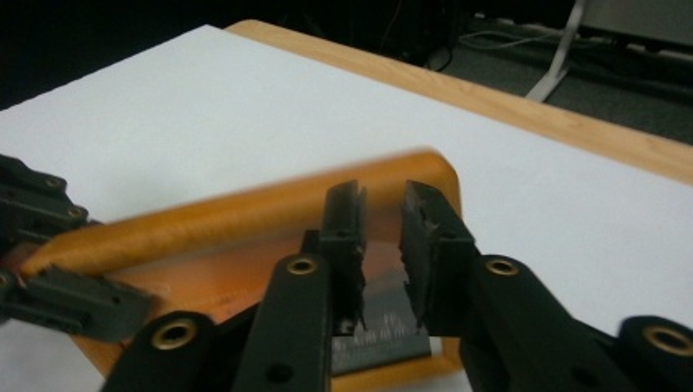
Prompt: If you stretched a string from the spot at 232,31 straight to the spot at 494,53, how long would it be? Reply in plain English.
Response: They're about 170.8 cm apart.

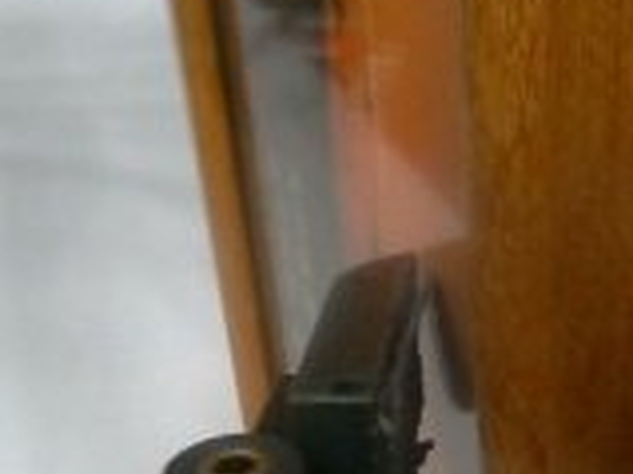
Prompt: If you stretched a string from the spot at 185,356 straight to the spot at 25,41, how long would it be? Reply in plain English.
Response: They're about 19.4 cm apart.

